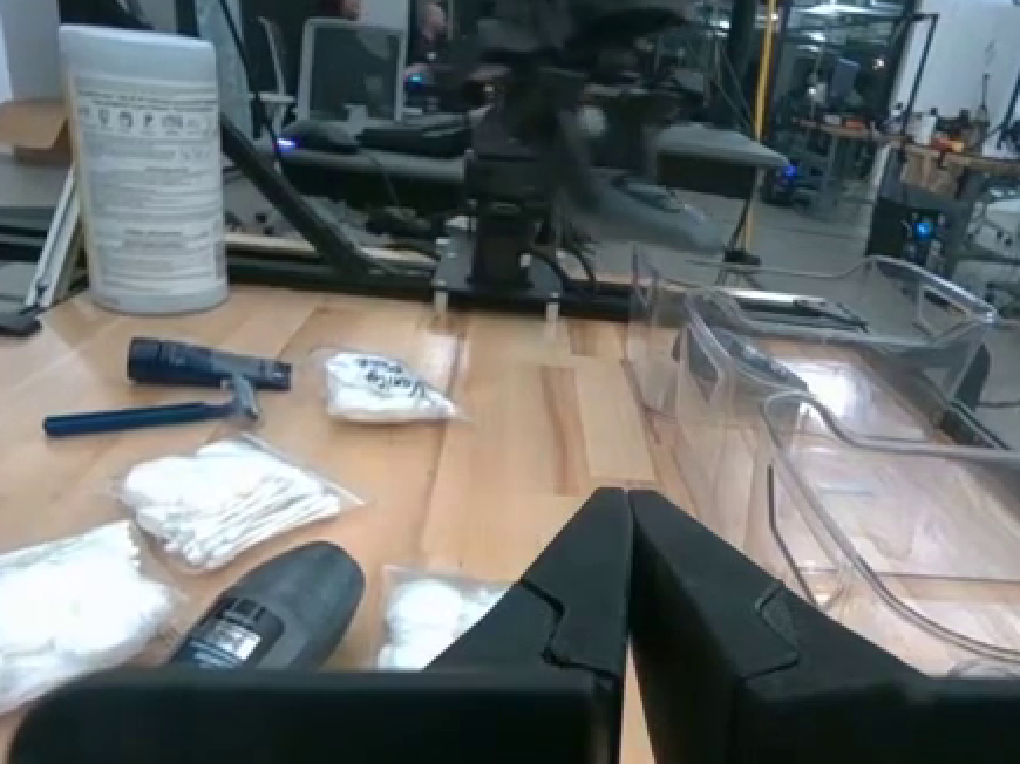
With the camera turning leftward, would whatever is at the centre of the current view leave the shot earlier or later than the white canister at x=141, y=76? Earlier
If the white canister is the target, which direction of camera turn would worsen the aim, left or right? Right
